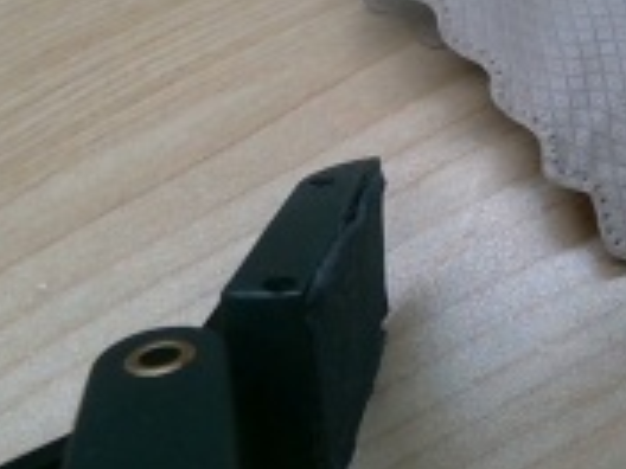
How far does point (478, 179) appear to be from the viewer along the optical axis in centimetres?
11.8

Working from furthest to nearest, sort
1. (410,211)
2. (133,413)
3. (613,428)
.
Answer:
1. (410,211)
2. (613,428)
3. (133,413)

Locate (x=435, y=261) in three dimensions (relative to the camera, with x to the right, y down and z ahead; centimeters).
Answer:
(1.8, 0.4, 11.4)

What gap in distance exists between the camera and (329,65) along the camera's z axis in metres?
0.136

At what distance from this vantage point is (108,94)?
0.145 meters

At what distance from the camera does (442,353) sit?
0.350ft

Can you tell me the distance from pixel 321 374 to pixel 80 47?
4.01 inches

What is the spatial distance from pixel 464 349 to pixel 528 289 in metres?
0.013

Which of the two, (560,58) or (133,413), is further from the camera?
(560,58)

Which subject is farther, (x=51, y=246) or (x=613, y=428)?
(x=51, y=246)

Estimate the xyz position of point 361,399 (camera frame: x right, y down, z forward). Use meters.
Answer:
(0.006, 0.020, 0.094)

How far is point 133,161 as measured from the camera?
0.136 m

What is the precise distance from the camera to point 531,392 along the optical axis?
0.331 ft

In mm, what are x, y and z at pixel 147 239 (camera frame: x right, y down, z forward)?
(-24, 1, 128)

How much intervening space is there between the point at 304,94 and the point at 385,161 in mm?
21

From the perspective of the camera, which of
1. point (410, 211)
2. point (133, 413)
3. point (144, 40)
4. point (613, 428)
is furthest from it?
point (144, 40)

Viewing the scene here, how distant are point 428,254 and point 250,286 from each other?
0.048 metres

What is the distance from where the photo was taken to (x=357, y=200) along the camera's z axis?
3.48 inches

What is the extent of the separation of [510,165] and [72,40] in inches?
3.43

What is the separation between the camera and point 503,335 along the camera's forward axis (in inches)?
4.16

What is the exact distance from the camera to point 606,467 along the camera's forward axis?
9.4 cm

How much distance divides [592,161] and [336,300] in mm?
48

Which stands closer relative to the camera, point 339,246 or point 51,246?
point 339,246
